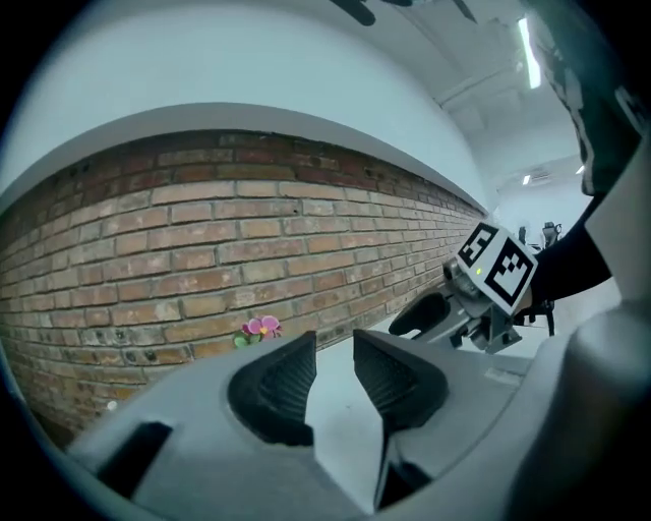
(1) The surface at 298,125 — depth?
Solution: 35.3 centimeters
(2) The surface at 253,183 — depth?
Solution: 37.9 centimeters
(3) The surface at 402,275 — depth?
Solution: 65.3 centimeters
(4) The surface at 434,200 — depth?
Solution: 88.9 centimeters
(5) The surface at 404,141 — depth?
Solution: 51.6 centimeters
